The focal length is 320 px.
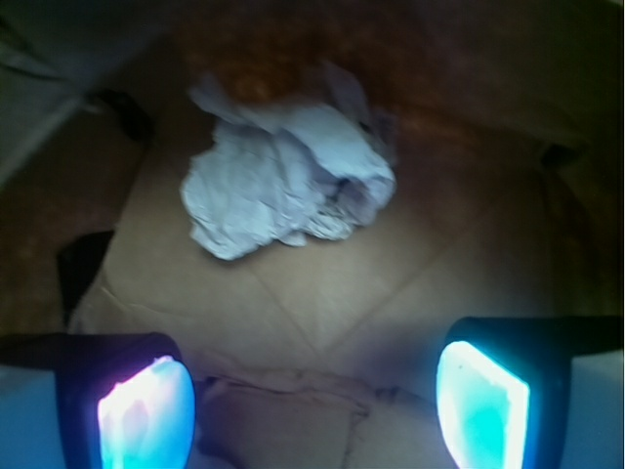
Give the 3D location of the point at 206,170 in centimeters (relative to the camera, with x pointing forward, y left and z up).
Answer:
(9.1, 2.6, 2.0)

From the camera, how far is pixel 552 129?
93 mm

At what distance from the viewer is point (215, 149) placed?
9.2 centimetres

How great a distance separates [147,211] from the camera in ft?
0.39

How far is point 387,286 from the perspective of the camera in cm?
10.8

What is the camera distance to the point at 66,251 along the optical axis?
4.22 inches

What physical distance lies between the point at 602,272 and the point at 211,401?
136mm

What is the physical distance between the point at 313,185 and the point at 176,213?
0.188 feet

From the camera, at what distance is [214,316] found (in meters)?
0.11

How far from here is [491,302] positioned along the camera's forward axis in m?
0.10

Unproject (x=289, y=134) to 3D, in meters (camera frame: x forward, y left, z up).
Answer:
(0.079, 0.002, 0.026)

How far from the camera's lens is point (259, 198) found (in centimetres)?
9.0

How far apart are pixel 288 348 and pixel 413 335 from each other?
0.04 meters

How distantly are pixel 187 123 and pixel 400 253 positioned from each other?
0.09 m

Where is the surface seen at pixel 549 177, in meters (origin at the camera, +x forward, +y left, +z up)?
(0.109, -0.090, 0.022)

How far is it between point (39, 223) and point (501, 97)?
15.0cm

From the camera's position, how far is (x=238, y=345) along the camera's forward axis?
0.11 meters
